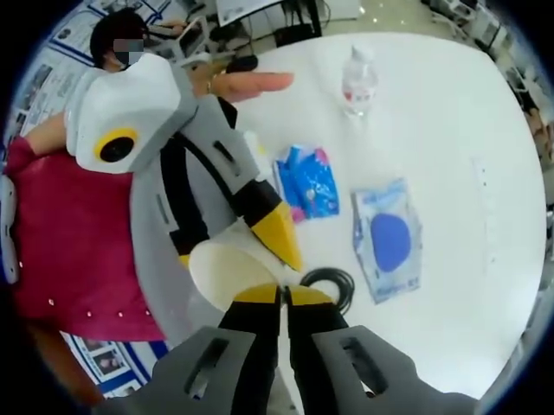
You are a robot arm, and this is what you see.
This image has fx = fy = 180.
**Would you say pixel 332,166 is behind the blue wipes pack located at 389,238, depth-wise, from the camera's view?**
yes

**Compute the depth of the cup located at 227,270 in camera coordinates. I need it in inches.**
4.3 inches

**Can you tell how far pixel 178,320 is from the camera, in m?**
0.290 meters

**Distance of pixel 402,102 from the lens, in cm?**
29.7 centimeters

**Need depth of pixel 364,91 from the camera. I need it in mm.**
227 millimeters

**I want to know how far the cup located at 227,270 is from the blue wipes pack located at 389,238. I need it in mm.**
292 millimeters

